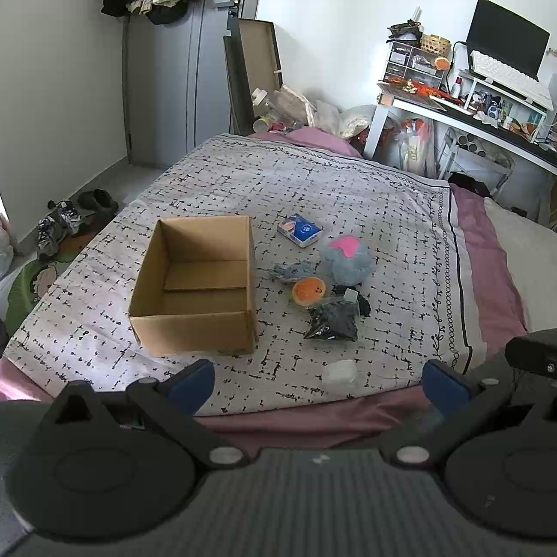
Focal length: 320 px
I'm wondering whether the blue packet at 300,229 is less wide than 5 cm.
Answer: no
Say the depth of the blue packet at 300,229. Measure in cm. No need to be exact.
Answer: 59 cm
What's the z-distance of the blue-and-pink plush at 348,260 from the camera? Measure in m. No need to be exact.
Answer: 0.49 m
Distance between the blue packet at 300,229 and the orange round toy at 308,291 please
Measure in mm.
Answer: 158 mm
